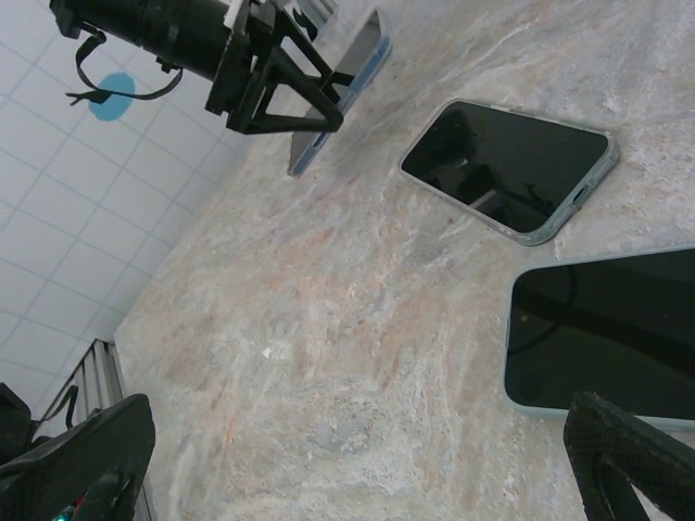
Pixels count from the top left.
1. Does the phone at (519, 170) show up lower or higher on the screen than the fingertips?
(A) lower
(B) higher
B
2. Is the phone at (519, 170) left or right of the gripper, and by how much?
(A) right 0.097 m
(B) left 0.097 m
A
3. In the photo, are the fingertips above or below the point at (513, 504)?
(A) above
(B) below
A
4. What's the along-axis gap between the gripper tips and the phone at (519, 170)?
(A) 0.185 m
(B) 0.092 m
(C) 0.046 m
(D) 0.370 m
A
